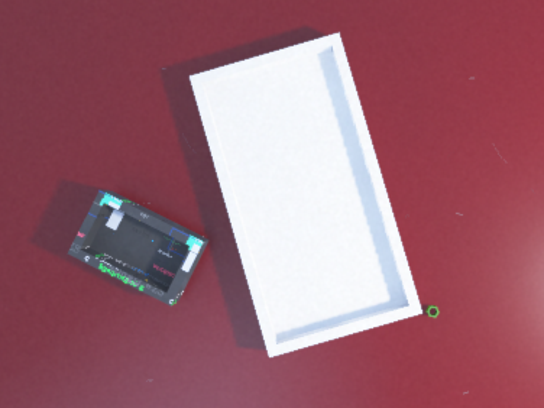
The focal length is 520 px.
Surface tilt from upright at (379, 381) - 90°
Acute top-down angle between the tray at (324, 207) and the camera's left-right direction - 74°
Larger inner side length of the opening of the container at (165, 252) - 8 cm
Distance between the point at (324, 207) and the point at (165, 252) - 15 cm
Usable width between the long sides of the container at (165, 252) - 5 cm
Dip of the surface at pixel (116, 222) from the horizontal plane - 0°
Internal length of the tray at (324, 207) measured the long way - 24 cm
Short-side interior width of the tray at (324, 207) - 12 cm
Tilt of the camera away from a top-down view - 4°
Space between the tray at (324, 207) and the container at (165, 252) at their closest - 3 cm
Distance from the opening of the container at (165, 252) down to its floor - 2 cm
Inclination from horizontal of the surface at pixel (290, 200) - 0°
